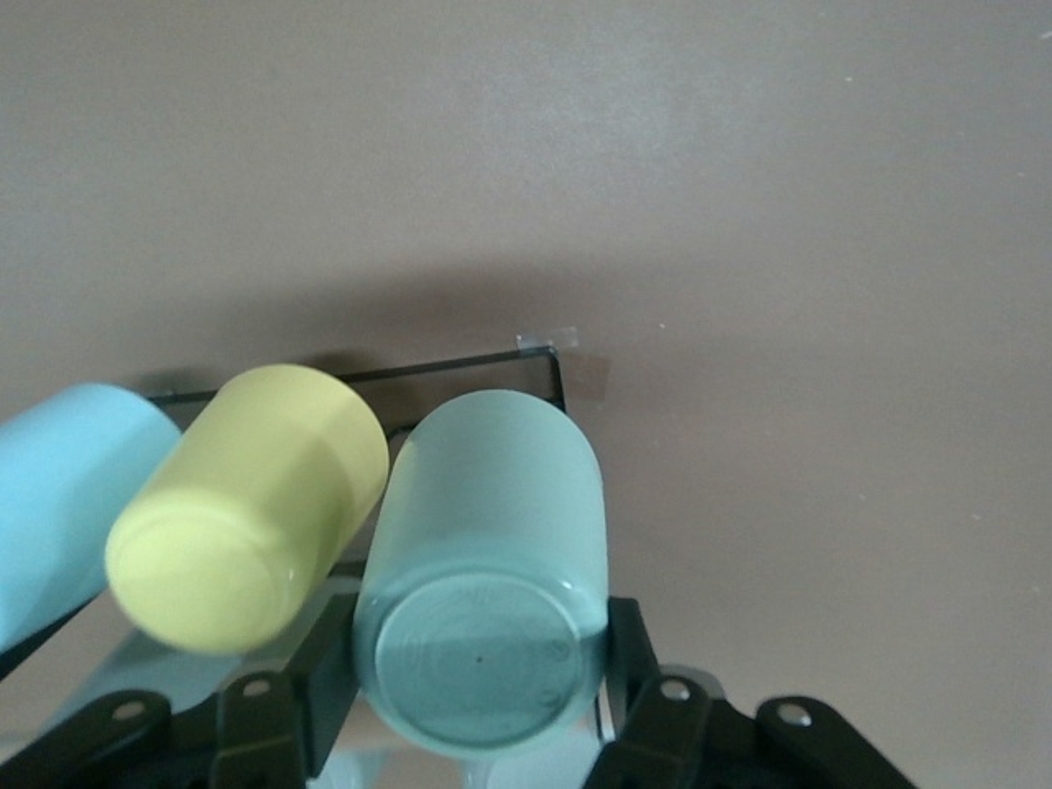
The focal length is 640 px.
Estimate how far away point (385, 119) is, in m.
0.290
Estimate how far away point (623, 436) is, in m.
0.339
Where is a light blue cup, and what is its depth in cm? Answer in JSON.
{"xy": [78, 452], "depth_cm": 21.6}
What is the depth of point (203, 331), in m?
0.320
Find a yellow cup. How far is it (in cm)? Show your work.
Location: (272, 480)
Endpoints: (153, 635), (347, 387)
Size in pixels = √((347 − 153)² + (635 − 387)²) = 315 px
Physical size ≈ 10.1 cm
Depth = focal length × physical size / size in pixels = 640 × 10.1 / 315 = 20.5 cm
